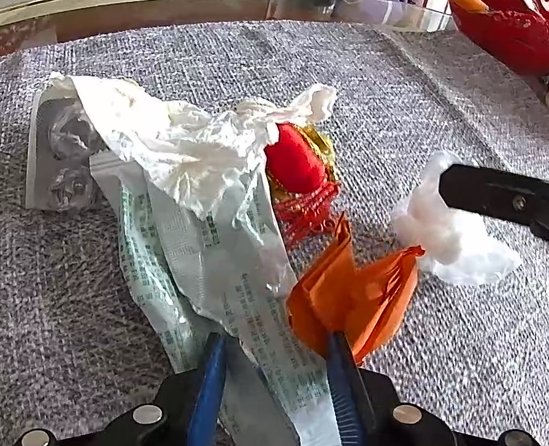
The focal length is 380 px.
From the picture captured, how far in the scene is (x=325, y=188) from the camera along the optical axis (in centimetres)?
16.3

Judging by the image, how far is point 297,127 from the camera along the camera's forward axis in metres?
0.157

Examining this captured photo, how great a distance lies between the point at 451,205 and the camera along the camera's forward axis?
0.452ft

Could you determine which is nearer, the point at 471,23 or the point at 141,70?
the point at 141,70

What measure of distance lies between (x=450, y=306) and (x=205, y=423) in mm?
125

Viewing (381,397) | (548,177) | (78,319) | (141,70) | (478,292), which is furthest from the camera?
(548,177)

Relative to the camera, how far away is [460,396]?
0.130 m

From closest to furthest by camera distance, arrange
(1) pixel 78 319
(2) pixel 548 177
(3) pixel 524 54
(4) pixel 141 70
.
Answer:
(1) pixel 78 319, (4) pixel 141 70, (2) pixel 548 177, (3) pixel 524 54

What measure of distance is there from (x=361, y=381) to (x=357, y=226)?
0.313 feet

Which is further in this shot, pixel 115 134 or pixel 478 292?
pixel 478 292

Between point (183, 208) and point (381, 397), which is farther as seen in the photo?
point (183, 208)

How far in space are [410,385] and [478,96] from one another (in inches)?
11.23

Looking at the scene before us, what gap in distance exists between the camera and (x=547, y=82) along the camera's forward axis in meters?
0.380

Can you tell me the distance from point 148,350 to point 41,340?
0.040 metres

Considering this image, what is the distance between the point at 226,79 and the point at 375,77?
0.118 meters

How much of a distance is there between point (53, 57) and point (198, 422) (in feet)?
0.814

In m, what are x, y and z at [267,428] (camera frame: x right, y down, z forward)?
(-0.002, 0.065, 0.107)

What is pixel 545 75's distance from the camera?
14.45 inches

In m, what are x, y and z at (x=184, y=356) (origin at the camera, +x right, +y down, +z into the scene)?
(-0.029, 0.042, 0.113)

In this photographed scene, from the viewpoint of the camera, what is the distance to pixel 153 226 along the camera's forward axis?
125 millimetres

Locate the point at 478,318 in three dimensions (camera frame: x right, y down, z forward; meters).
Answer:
(0.096, 0.043, 0.155)

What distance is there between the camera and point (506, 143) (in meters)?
0.264

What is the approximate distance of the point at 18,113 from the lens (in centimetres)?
17.2
